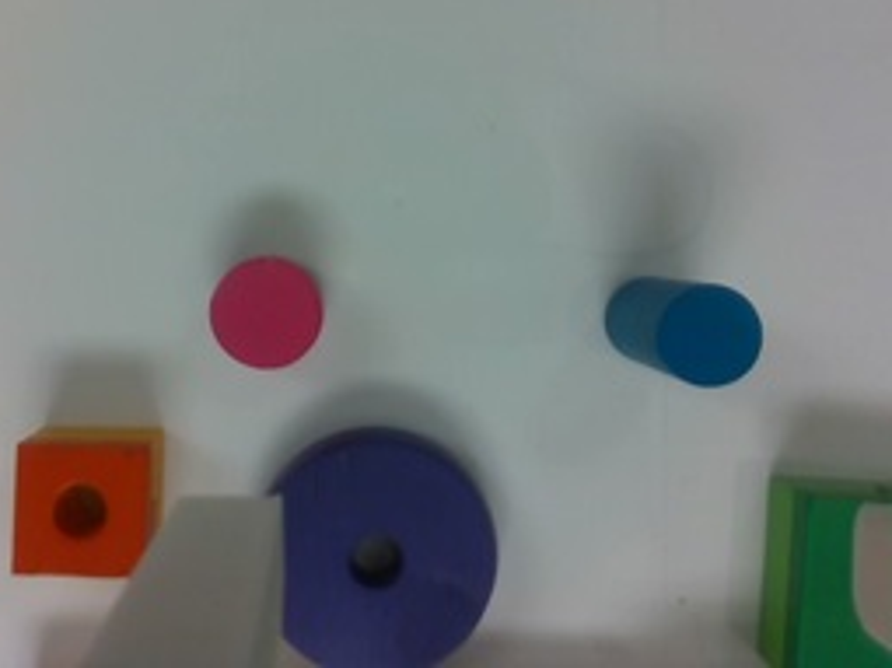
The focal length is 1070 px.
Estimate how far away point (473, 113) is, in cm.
35.6
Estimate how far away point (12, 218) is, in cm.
35.7
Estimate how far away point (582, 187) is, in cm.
35.7
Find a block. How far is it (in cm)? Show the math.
Position in the image: (89, 491)
Edges: (89, 428), (89, 575)
Size in pixels = 575 - 428 = 147 px
Actual size ≈ 4.5 cm
Distance = focal length × actual size / size in pixels = 1070 × 4.5 / 147 = 32.8 cm
